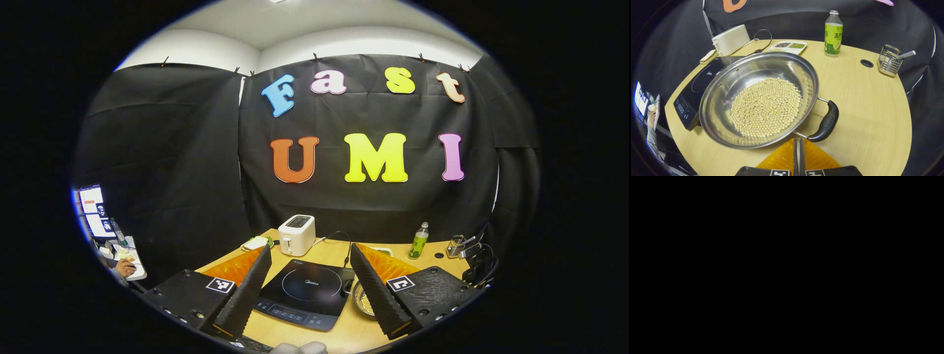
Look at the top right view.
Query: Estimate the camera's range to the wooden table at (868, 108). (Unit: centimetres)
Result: 21.2
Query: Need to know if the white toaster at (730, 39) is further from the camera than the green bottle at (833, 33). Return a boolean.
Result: true
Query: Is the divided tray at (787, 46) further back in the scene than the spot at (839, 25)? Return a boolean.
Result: true
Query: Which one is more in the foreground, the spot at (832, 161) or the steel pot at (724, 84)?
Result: spot at (832, 161)
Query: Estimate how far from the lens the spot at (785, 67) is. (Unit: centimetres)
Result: 27.9
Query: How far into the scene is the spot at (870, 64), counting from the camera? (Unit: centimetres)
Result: 33.3
